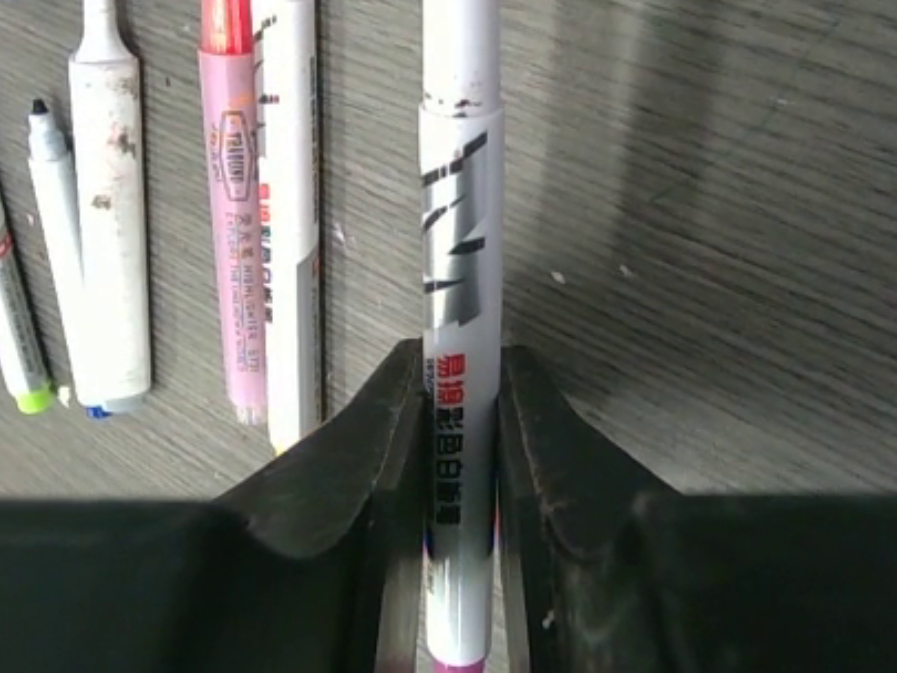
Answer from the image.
The TCP must translate sideways to align with the yellow cap at column 32, row 404, by one hundred twenty-two millimetres to the left.
Along where the gripper points, the separation between its tips and the yellow cap at column 32, row 404 is forty-two millimetres.
